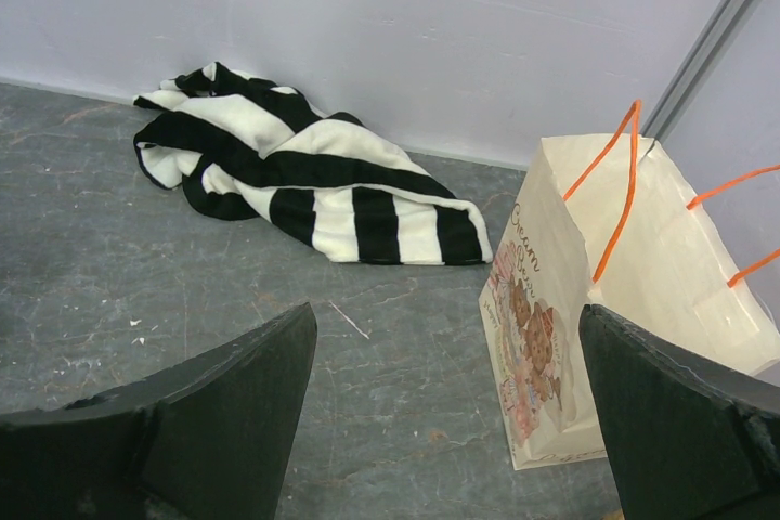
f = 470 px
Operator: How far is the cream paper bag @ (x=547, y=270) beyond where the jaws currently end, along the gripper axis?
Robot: Roughly 15.7 centimeters.
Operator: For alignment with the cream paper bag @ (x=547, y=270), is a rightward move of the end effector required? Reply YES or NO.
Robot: YES.
